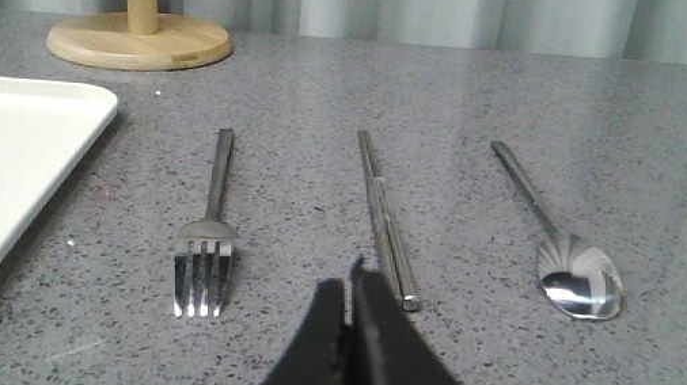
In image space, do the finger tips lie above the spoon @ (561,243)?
No
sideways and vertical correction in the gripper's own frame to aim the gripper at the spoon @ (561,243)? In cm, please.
10.2 cm to the right, then 8.8 cm down
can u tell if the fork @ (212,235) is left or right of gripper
Left
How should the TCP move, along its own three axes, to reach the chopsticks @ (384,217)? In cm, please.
1.8 cm to the right, then 8.5 cm down, then 20.9 cm forward
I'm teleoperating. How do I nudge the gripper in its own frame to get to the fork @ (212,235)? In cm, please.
6.0 cm to the left, then 7.0 cm down, then 16.2 cm forward
